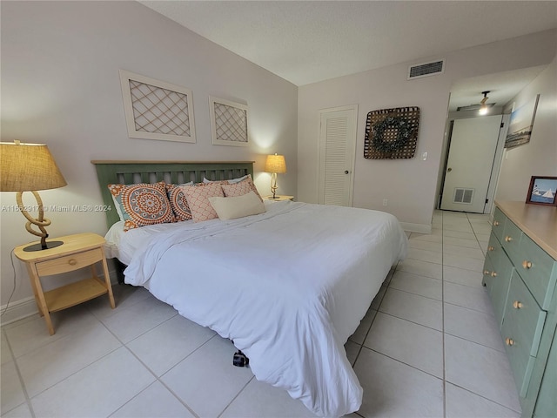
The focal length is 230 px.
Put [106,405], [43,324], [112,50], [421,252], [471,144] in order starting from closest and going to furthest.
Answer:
[106,405] < [43,324] < [112,50] < [421,252] < [471,144]

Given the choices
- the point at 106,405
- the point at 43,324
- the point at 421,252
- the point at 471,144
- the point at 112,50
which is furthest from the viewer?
the point at 471,144

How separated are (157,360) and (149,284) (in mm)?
479

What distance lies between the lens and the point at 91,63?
73.3 inches

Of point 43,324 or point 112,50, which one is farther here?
point 112,50

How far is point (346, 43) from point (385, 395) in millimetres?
3399

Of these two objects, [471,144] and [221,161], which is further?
[471,144]

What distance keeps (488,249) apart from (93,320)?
334 cm

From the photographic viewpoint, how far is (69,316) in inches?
68.3

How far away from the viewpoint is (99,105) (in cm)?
194

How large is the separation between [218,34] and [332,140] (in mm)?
2398

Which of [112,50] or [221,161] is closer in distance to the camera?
[112,50]

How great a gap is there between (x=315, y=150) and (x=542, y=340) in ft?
12.6

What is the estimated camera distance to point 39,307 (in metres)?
1.67

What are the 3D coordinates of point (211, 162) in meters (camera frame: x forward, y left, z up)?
(2.83, 0.84, 0.59)

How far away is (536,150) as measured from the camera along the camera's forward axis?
2.70 meters

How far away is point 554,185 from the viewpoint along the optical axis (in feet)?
5.48

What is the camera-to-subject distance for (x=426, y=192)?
3.44 metres

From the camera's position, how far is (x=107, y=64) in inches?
76.6

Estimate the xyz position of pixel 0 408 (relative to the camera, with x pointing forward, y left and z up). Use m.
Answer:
(1.09, 1.34, -0.96)

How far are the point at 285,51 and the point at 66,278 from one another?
11.2ft

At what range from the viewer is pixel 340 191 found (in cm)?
423

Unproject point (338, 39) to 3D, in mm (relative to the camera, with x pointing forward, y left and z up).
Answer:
(2662, -705, 2002)
